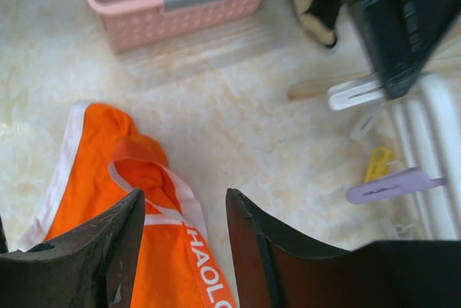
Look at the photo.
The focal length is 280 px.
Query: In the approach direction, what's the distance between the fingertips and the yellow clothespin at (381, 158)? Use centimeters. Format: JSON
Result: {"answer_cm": 12.3}
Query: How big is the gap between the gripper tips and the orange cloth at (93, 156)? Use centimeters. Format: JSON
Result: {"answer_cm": 17.0}
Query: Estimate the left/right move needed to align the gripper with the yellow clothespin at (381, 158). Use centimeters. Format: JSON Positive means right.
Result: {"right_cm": 22.3}
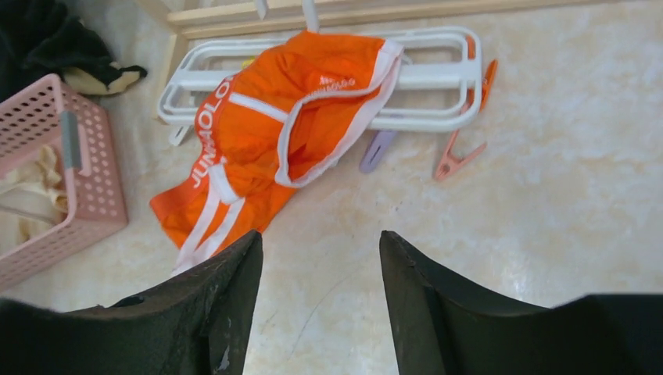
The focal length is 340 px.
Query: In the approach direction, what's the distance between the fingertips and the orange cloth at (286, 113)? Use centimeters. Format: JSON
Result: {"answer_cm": 19.0}
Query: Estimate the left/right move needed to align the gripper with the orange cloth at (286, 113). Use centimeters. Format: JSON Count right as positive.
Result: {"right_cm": -4.0}
